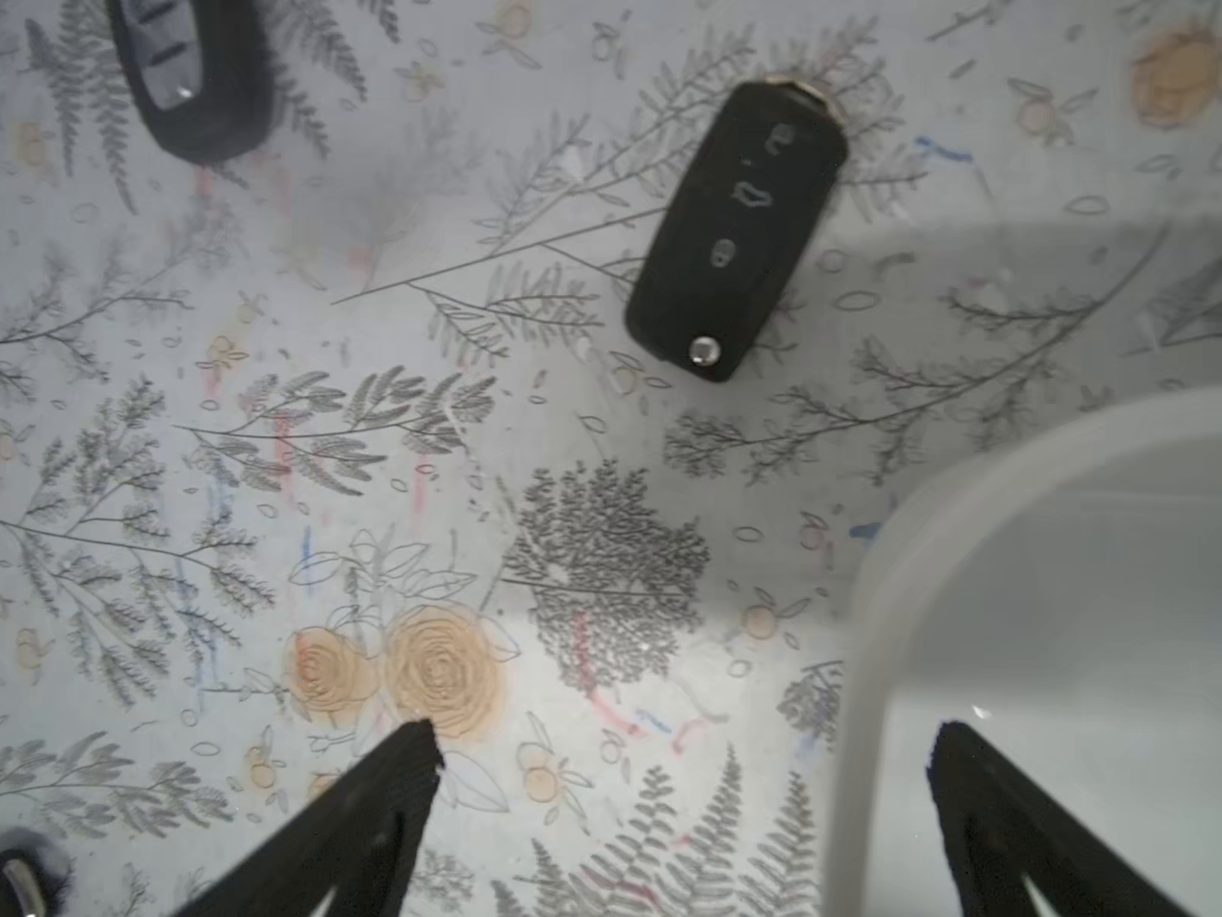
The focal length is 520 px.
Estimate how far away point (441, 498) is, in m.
0.150
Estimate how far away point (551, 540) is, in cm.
14.6
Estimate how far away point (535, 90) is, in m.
0.142
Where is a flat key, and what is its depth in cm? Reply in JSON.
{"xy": [738, 230], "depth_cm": 12.0}
